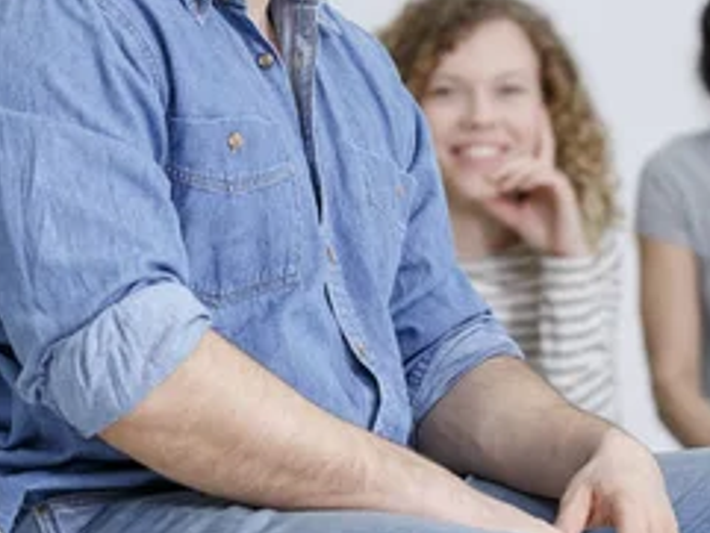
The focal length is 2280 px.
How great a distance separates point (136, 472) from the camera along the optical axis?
1728 millimetres

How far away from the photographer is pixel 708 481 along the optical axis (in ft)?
6.00

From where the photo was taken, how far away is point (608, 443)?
175cm

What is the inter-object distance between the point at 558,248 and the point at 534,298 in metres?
0.07

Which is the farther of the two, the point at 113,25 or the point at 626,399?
the point at 626,399

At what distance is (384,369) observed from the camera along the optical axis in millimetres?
1849

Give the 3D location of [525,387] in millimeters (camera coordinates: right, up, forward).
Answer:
(142, -100, 1897)

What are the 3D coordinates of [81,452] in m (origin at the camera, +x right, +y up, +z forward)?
(-0.20, -0.14, 1.71)

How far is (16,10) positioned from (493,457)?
53 centimetres

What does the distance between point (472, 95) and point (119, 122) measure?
55.9 inches

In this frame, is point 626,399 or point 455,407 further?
point 626,399

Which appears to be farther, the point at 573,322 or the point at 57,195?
the point at 573,322

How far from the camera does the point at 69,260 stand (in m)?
1.60

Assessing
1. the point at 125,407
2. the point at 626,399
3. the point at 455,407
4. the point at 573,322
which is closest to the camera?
the point at 125,407

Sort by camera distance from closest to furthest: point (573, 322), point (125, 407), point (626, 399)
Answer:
point (125, 407) < point (573, 322) < point (626, 399)

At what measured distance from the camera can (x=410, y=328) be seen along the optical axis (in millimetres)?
1961

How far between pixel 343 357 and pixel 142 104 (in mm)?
266

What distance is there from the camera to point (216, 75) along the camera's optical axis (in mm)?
1757

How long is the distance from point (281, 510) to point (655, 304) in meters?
1.57

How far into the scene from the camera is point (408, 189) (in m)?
1.96

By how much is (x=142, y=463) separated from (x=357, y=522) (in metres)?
0.17

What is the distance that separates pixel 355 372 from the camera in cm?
182

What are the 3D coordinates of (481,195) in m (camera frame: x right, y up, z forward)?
(0.16, 0.09, 2.97)
